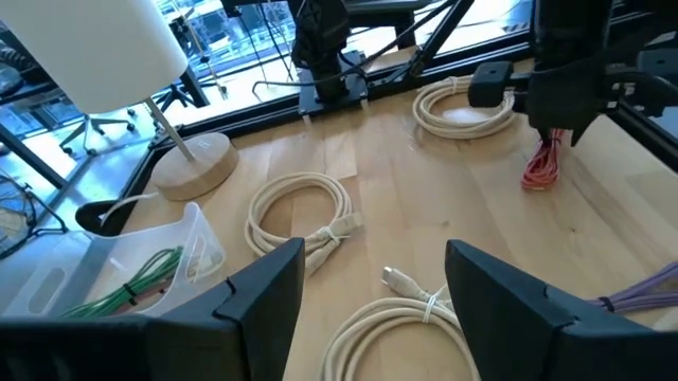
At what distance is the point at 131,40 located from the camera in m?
0.41

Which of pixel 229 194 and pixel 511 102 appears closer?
pixel 511 102

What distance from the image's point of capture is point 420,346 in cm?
29.6

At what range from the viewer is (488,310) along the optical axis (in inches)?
3.14

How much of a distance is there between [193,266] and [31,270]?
226.9cm

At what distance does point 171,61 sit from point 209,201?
0.668 feet

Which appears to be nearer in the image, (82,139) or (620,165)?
(620,165)

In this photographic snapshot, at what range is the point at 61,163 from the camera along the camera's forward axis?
2882 millimetres

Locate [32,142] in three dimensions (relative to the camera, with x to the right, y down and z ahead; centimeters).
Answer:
(-286.7, -47.8, 313.9)

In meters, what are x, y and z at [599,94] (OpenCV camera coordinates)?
(0.230, -0.089, 0.305)

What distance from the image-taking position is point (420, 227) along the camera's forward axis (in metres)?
0.39

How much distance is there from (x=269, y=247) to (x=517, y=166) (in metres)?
0.31

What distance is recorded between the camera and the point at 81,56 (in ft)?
1.32

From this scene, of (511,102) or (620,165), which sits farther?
(511,102)

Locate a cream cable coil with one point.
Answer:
[395, 321]

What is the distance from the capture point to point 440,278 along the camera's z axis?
1.103 feet

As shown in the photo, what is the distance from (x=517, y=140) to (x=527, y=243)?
167 mm

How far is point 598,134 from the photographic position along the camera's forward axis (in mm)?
416
